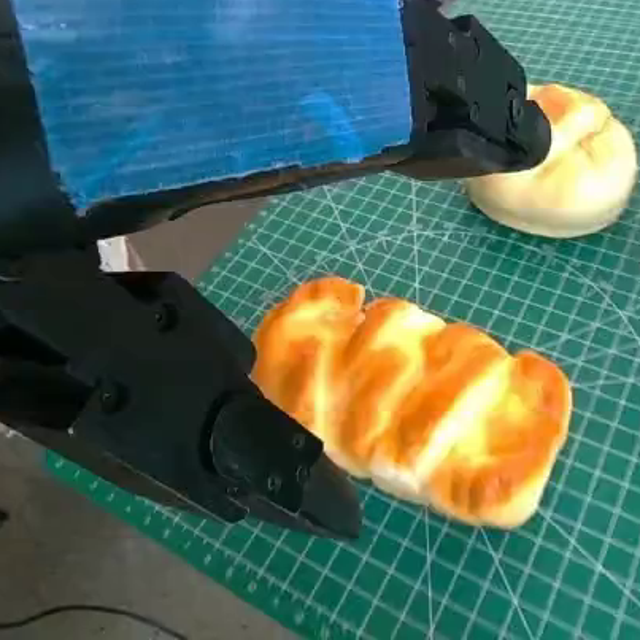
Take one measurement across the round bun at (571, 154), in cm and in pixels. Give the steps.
Physical span ≈ 6.7 cm
Edge pixels: (519, 231), (605, 105)
Span in the image = √((605 - 519)² + (231 - 105)²) = 153 px
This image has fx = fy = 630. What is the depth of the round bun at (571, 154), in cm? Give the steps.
Distance from the camera = focal length × physical span / span in the image = 630 × 6.7 / 153 = 27.6 cm
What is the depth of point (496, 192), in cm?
27.0
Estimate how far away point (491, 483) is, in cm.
17.6
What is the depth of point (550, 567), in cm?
19.4
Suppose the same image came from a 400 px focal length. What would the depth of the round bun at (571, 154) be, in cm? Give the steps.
Distance from the camera = focal length × physical span / span in the image = 400 × 6.7 / 153 = 17.5 cm
